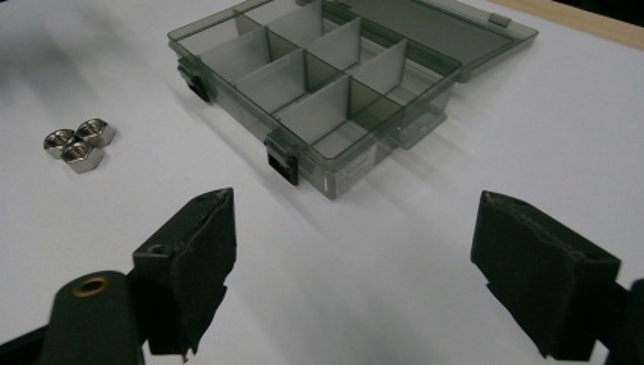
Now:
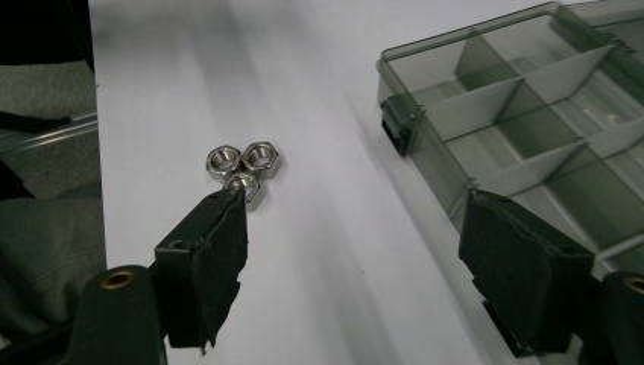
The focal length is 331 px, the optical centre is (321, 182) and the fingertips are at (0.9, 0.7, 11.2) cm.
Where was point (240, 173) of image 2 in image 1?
[75, 143]
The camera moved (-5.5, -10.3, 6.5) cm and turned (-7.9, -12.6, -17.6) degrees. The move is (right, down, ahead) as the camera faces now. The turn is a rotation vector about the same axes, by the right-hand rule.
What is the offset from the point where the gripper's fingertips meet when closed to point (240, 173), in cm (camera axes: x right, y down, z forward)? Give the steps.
Match in image 1: (75, 143)
Lens distortion: small
Without the rotation = (75, 143) rotated by (7.9, 12.6, 17.6) degrees = (193, 47)
Shift in y = 47 - 173 = -126 px
Pixels from centre = 47 - 182 = -135 px
Depth = (focal length · move down - pixels from centre · move ahead) / shift = (331 · (-10.3) - (-135) · 6.5) / (-126) = (-3409.3 - (-877.5)) / (-126) = -2531.8 / (-126) = 20.1 cm
Right of the camera = (x - centre x) · depth / focal length = (240 - 321) · 20.1 / 331 = -4.9 cm
Down from the camera = (y - centre y) · depth / focal length = (173 - 182) · 20.1 / 331 = -0.5 cm
From the fingertips = (right, down, depth) - fingertips = (-4.9, -0.5, 20.1) - (0.9, 0.7, 11.2) = (-5.8, -1.2, 8.9) cm
Between the fingers? no
